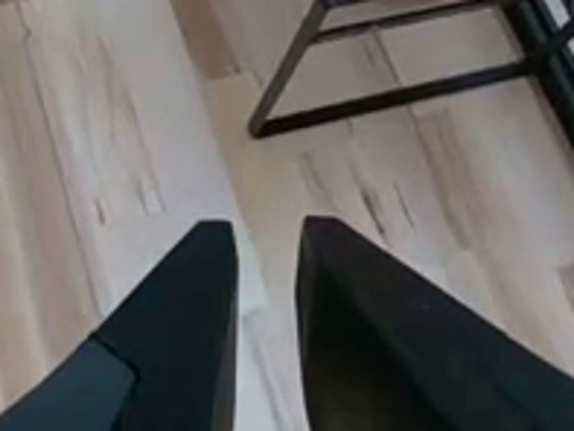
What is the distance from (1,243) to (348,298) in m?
0.479

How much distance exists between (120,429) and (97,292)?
487mm

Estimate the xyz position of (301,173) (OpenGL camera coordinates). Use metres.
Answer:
(0.007, 0.027, -0.594)

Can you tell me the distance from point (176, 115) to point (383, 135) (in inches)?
5.23

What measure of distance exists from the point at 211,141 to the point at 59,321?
145mm

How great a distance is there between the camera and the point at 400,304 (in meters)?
0.085

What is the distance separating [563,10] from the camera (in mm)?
679

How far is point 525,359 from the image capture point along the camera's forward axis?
76mm

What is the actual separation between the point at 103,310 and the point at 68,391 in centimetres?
48.0

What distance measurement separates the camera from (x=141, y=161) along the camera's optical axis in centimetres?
57.4

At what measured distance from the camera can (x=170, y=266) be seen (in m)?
0.090

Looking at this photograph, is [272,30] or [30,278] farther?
[272,30]

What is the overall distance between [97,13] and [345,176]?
0.629 feet

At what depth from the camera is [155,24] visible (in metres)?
0.609

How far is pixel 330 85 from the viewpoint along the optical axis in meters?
0.620

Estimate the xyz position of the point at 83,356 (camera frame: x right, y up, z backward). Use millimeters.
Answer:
(-16, -11, -73)

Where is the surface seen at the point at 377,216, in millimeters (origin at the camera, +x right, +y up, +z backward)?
(53, 0, -595)

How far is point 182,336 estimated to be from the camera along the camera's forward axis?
0.076 m

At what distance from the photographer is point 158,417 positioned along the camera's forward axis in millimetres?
64
